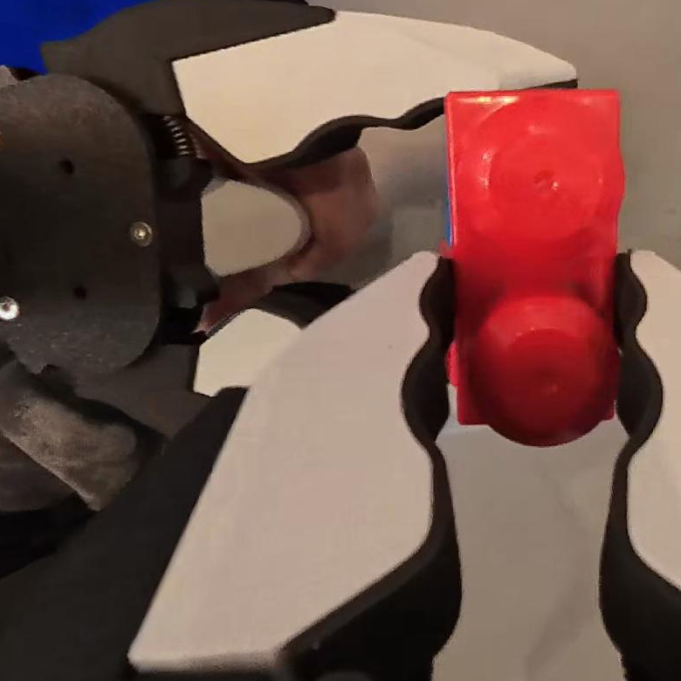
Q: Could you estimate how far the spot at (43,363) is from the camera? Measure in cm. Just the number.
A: 20.8
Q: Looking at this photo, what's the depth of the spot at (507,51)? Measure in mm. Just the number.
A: 153
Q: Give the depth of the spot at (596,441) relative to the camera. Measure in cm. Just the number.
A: 28.2
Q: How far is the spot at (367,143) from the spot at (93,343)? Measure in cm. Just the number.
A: 17.5
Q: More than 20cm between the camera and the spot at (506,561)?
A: yes
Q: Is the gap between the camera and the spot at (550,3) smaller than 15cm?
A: no
